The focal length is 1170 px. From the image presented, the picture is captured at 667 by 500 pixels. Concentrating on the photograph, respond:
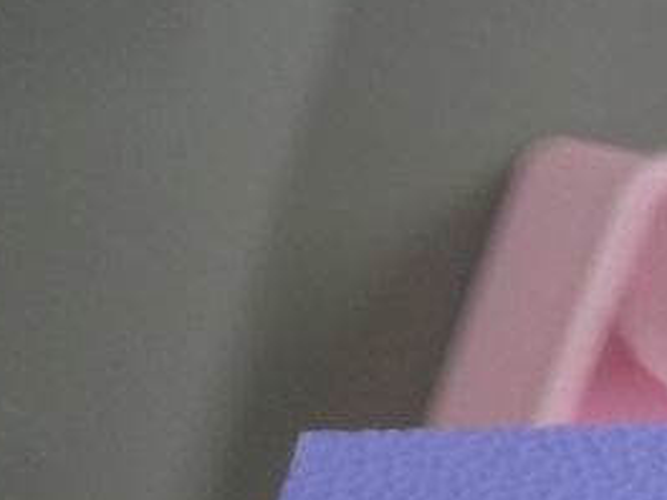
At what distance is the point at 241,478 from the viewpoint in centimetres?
33.8

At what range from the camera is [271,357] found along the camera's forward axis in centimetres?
33.0

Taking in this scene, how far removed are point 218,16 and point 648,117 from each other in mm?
124

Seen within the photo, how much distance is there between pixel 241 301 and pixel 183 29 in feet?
0.246

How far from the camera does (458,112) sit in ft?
1.052

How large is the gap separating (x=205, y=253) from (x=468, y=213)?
7.3 centimetres

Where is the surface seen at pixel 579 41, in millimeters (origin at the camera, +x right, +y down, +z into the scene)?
(69, -59, 324)

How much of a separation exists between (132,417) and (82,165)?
71 mm

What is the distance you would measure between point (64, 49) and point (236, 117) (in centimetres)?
4.7

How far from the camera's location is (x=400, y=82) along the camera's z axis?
0.318 meters

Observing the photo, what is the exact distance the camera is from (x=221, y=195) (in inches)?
12.62

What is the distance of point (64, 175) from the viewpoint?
319mm

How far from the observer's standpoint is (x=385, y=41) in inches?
12.46

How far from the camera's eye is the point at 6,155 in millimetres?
317

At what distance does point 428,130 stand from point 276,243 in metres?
0.052

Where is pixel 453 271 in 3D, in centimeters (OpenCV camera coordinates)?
(3.4, 0.6, 33.0)

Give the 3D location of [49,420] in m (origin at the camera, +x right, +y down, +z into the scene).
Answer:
(-0.078, 0.047, 0.334)

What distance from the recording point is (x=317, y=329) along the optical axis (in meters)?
0.329
